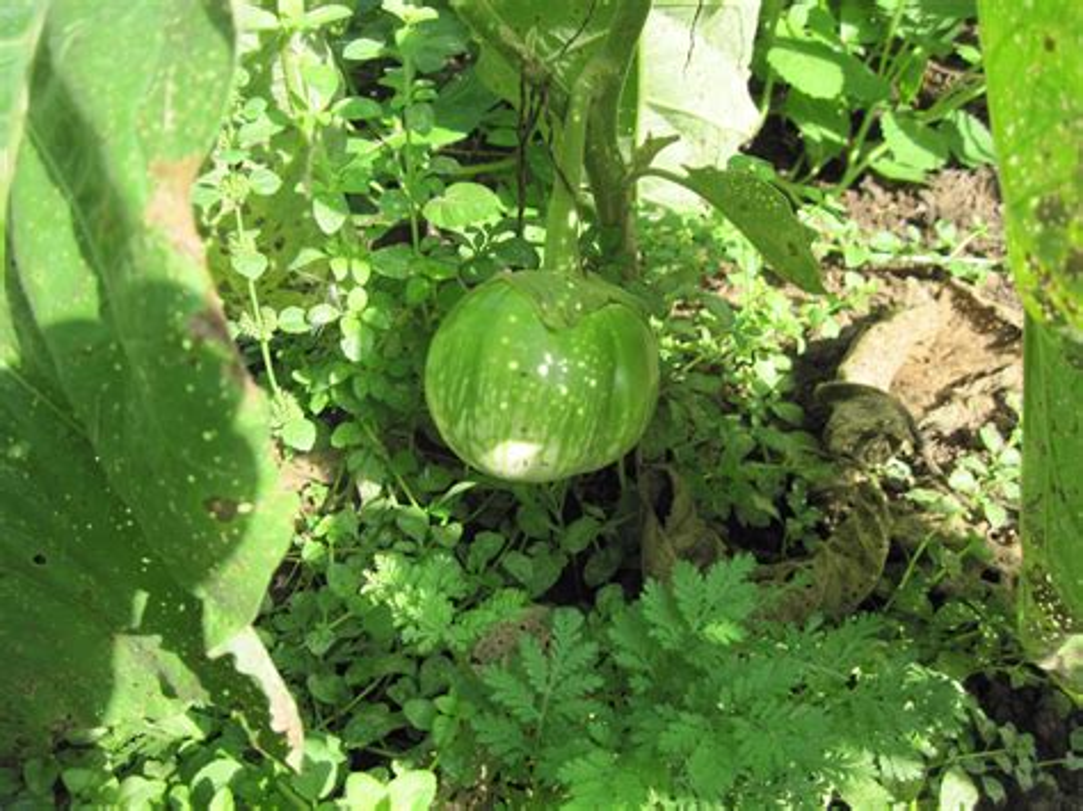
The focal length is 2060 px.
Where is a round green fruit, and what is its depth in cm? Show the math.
Location: (542, 375)
Edge pixels: (426, 394), (656, 357)
Size in pixels = sqrt((656 - 426)^2 + (394 - 357)^2) = 233 px
Real size ≈ 7.0 cm
Depth = focal length * real size / size in pixels = 2060 * 7.0 / 233 = 61.9 cm
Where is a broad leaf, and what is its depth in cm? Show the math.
Location: (759, 220)
Edge pixels: (702, 167), (823, 288)
Size in pixels = sqrt((823 - 702)^2 + (288 - 167)^2) = 171 px
Real size ≈ 5.3 cm
Depth = focal length * real size / size in pixels = 2060 * 5.3 / 171 = 63.8 cm
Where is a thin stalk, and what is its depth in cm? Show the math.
Location: (570, 179)
Edge pixels: (558, 270), (588, 67)
Size in pixels = sqrt((588 - 558)^2 + (270 - 67)^2) = 205 px
Real size ≈ 6.4 cm
Depth = focal length * real size / size in pixels = 2060 * 6.4 / 205 = 64.3 cm
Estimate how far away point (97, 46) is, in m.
0.451
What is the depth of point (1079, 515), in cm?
55.0
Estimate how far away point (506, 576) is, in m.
0.692
